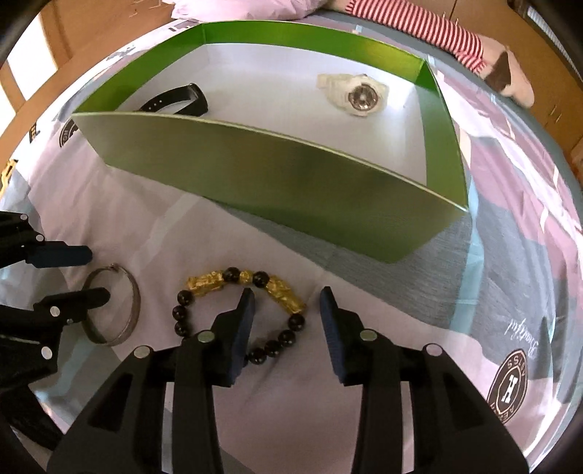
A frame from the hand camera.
[request] Please give distance of the spot at pixel (175, 98) from the green box at pixel (291, 182).
[reply] Approx. 186 millimeters.
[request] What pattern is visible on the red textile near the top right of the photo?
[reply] The red textile has a pattern of light stripes.
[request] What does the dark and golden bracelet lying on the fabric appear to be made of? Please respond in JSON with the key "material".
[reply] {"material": "beads"}
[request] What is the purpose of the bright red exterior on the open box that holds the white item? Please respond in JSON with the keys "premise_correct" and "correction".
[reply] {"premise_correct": false, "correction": "The exterior of the open box is green, not bright red."}
[request] How far does the camera sit from the spot at pixel (175, 98)?
[reply] Approx. 177 millimeters.
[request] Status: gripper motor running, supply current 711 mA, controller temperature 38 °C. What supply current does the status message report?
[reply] 711 mA
